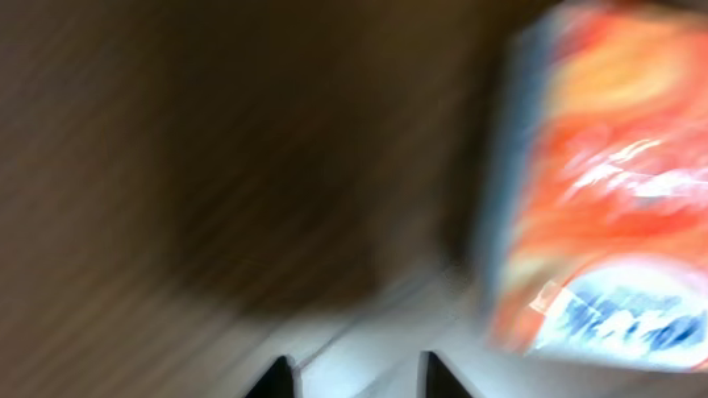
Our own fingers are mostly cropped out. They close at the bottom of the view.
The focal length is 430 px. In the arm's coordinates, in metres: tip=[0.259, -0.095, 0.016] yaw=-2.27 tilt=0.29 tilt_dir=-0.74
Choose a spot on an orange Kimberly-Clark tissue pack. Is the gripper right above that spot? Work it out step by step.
Orange Kimberly-Clark tissue pack: at (633, 149)
Going straight down, the gripper lands at: (348, 340)
Gap right in the image ≈ 0.059 m
Gap up in the image ≈ 0.053 m
Image right, in the arm's axes = (cos(yaw), sin(yaw)) = (cos(-2.27), sin(-2.27)) = (-0.644, -0.765)
Image up, in the arm's axes = (-sin(yaw), cos(yaw)) = (0.765, -0.644)
Move = gap right × image right + gap up × image up = 0.059 × (-0.644, -0.765) + 0.053 × (0.765, -0.644) = (0.003, -0.079) m
Goal = tip + move = (0.259, -0.095) + (0.003, -0.079) = (0.262, -0.174) m
Distance to move = √(0.003² + (-0.079)²) = 0.079 m
Lined up (within 0.02 m)? 0.079 ≥ 0.02, so no
